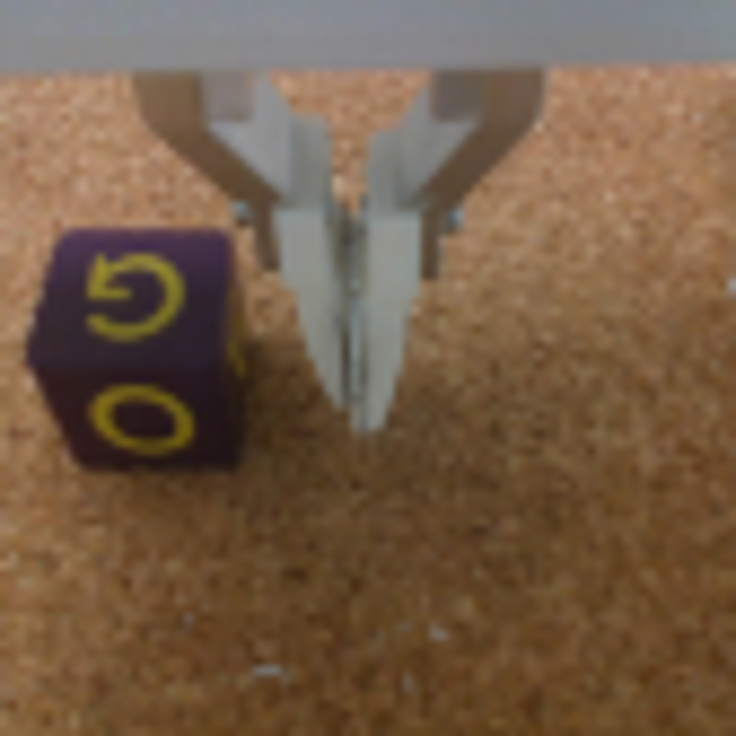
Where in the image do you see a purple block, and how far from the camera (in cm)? (144,354), 16.3 cm
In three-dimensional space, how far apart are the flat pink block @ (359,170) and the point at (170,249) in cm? not found
